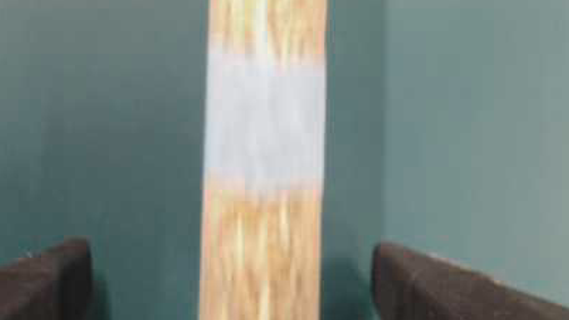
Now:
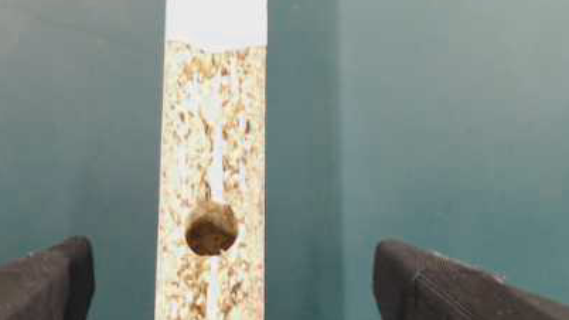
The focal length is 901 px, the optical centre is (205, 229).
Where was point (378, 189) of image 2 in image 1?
hidden
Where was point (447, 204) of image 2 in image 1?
hidden
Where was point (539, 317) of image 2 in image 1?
on the gripper
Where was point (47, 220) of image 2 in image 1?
hidden
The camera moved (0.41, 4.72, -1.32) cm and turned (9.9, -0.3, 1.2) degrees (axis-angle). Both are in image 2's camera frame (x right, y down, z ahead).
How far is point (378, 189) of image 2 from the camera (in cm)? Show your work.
In image 1: hidden, so can't triangulate
Depth by eye: about 18.9 cm
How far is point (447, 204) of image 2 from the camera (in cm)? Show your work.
In image 1: hidden, so can't triangulate
Depth by eye: about 18.9 cm
